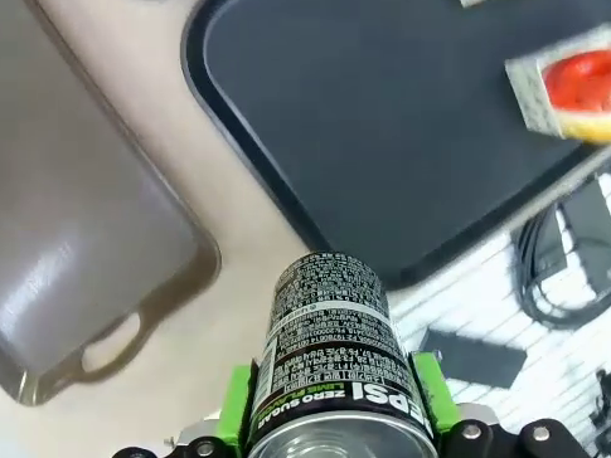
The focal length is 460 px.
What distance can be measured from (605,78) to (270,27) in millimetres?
237

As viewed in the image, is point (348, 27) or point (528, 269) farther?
point (528, 269)

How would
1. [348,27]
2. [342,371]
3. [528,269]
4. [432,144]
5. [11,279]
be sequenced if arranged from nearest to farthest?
[342,371] < [348,27] < [432,144] < [11,279] < [528,269]

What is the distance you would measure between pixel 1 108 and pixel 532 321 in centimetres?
64.6

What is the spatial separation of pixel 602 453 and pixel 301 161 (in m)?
0.727

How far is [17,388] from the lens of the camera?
37.8 cm

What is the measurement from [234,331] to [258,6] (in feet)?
0.857

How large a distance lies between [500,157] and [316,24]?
17.3 cm

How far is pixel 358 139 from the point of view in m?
0.330

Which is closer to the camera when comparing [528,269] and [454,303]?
[528,269]

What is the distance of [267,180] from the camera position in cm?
33.7

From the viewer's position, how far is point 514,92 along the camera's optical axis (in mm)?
320

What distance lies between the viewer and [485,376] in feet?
1.852

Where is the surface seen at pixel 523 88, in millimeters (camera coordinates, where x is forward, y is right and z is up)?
(300, 160, 104)

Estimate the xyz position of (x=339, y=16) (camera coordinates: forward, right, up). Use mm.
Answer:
(303, 25, 152)

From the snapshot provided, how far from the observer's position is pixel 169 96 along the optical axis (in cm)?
32.0

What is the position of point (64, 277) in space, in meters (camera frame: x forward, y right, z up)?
(0.359, -0.210, -0.041)

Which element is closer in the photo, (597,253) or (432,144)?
(432,144)

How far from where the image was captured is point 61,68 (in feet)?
1.004

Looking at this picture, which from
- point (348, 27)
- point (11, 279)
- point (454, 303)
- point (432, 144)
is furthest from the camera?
point (454, 303)

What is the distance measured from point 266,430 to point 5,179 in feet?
1.134

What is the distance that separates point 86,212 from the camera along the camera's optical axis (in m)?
0.342

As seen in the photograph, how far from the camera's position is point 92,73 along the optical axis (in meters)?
0.312
